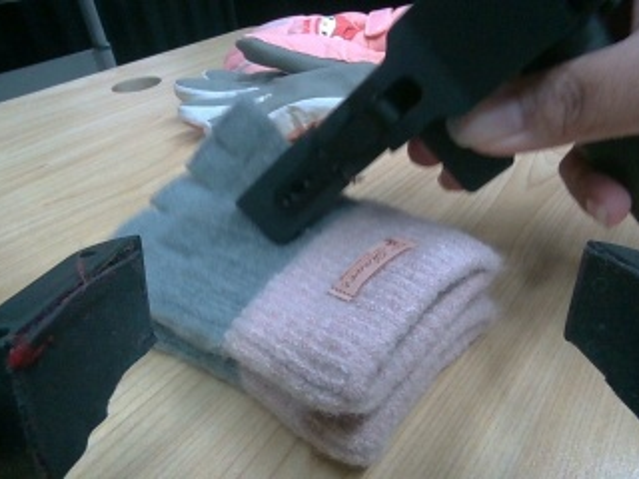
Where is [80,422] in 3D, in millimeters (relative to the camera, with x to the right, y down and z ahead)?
(-38, 29, 69)

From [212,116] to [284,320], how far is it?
8.21 inches

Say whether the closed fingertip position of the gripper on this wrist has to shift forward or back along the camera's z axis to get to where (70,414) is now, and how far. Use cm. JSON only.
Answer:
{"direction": "back", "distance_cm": 4.7}

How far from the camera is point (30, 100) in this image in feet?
1.399

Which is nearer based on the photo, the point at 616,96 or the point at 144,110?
the point at 616,96

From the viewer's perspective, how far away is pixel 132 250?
84mm

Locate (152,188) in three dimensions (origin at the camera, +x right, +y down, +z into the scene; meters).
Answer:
(-0.102, -0.031, 0.266)

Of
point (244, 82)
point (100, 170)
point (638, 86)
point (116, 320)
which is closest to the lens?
point (116, 320)

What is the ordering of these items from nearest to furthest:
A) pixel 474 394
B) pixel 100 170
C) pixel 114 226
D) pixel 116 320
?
pixel 116 320 → pixel 474 394 → pixel 114 226 → pixel 100 170

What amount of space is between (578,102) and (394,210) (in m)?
0.067

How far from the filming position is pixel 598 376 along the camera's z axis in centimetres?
14.5

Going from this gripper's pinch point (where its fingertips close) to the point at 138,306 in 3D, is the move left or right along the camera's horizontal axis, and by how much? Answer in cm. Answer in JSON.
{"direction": "left", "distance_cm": 4.4}

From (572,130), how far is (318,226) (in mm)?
85

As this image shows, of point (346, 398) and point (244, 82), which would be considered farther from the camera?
point (244, 82)

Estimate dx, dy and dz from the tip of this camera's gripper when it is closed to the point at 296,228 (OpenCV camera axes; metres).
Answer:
(-0.017, -0.011, 0.042)

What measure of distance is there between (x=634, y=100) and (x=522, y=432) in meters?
0.100

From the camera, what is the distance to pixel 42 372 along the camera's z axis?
6.1cm

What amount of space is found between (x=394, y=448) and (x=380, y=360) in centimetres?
3.2

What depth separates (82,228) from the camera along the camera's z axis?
23.6cm

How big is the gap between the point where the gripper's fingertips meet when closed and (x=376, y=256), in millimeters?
29

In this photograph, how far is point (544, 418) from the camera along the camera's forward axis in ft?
0.441

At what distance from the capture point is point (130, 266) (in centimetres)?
8.2

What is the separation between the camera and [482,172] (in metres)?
0.154

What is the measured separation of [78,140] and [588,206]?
1.125 feet

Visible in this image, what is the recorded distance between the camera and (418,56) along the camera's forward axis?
4.45 inches

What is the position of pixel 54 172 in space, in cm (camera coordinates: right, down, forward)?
(-18.1, -4.6, 29.4)

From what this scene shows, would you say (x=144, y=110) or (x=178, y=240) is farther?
(x=144, y=110)
